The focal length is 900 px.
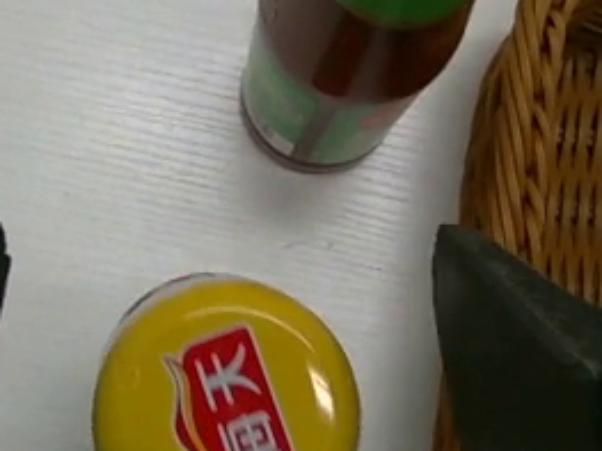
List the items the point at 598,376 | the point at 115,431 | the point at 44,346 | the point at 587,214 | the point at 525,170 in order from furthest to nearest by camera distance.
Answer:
the point at 587,214 → the point at 44,346 → the point at 525,170 → the point at 115,431 → the point at 598,376

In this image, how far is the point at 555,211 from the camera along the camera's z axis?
0.311 metres

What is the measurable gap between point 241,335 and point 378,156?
20.9 cm

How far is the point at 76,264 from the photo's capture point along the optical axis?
0.974ft

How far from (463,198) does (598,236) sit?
0.156 feet

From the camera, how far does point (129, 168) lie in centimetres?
30.4

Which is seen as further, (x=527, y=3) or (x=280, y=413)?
(x=527, y=3)

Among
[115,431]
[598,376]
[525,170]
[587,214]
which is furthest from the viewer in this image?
[587,214]

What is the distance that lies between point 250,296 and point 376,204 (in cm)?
20.1

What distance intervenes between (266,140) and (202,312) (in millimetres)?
189

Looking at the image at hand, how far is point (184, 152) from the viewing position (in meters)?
0.307

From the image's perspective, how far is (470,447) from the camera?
4.99 inches

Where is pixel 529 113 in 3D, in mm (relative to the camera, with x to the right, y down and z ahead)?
(65, -32, 258)

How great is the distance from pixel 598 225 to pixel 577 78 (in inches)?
2.04

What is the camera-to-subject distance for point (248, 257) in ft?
0.998

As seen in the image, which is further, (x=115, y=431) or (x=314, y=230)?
(x=314, y=230)

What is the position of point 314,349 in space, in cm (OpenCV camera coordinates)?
(0.2, 1.5, 11.3)

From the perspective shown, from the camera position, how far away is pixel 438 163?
0.317 m

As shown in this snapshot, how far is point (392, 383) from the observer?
0.995 ft

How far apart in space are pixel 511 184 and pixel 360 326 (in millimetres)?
78

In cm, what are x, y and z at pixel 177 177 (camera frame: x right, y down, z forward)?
(-4.2, -1.7, 30.5)

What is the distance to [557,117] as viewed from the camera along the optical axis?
1.041ft

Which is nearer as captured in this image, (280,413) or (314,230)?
(280,413)
